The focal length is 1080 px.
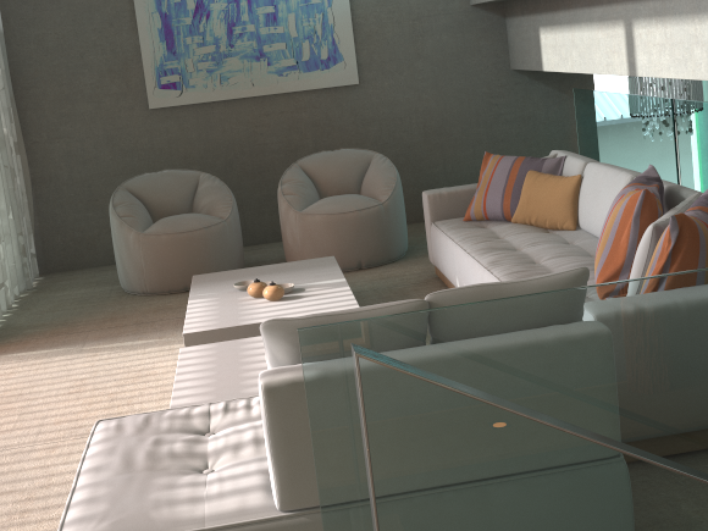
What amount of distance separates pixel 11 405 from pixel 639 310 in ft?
12.6

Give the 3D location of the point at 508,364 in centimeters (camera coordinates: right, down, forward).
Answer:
(36, 23, 251)

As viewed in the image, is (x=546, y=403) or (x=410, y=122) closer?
(x=546, y=403)

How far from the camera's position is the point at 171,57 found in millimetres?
8655

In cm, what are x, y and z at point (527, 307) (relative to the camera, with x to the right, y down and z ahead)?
(40, 9, 248)

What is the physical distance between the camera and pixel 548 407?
2.54 metres

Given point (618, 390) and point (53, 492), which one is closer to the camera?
point (618, 390)

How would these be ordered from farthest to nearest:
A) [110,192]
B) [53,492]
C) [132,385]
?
[110,192], [132,385], [53,492]

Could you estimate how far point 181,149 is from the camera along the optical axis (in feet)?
29.0

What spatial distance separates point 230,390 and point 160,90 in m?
4.75

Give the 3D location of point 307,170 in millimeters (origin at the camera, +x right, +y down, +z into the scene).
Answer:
(-352, -716, 8078)

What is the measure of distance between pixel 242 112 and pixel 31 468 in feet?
15.5

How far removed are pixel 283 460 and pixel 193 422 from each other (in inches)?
33.4

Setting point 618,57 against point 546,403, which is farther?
point 618,57

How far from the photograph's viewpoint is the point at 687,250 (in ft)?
12.7

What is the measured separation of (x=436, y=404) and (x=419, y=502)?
0.77ft

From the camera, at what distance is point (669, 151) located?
23.6 ft

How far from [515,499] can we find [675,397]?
1.47 ft

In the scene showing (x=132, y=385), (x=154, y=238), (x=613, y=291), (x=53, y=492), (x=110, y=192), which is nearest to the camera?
(x=613, y=291)

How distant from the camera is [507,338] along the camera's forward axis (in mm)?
2493

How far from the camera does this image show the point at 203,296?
6.25 m

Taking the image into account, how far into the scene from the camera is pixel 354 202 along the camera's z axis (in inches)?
299

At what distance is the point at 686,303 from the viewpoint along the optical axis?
99.5 inches
